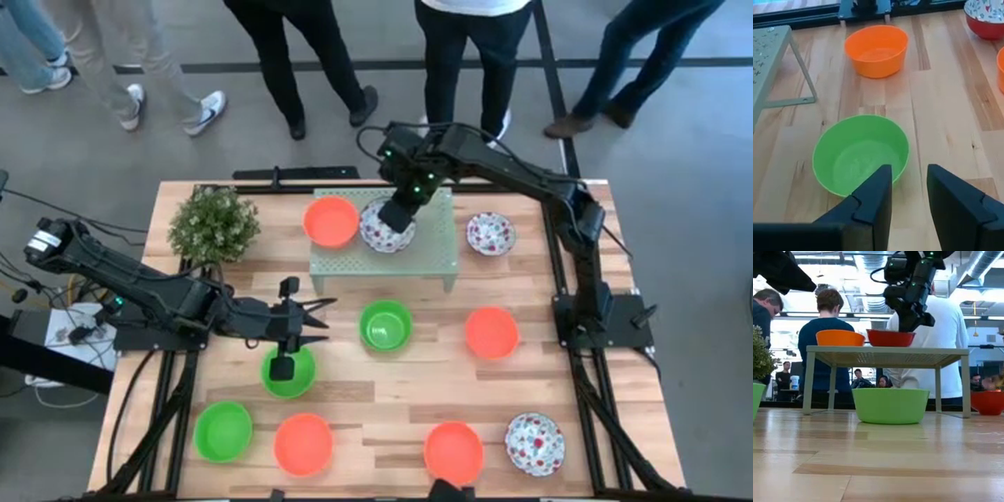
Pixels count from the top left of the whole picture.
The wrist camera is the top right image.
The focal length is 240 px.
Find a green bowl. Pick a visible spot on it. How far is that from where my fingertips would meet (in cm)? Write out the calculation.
Where the fingertips would meet: at (911, 177), depth ≈ 11.0 cm
Green bowl: at (860, 153), depth ≈ 34.1 cm
Ahead = object depth - fingertip depth = 34.1 - 11.0 = 23.1 cm
Right of the fingertips ≈ -5.1 cm
Down from the fingertips ≈ 0.8 cm
Total distance = √(ahead² + right² + down²) = √(23.1² + (-5.1)² + 0.8²) = 23.7 cm
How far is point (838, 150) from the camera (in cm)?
33.5
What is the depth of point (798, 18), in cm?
61.1
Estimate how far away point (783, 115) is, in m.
0.412
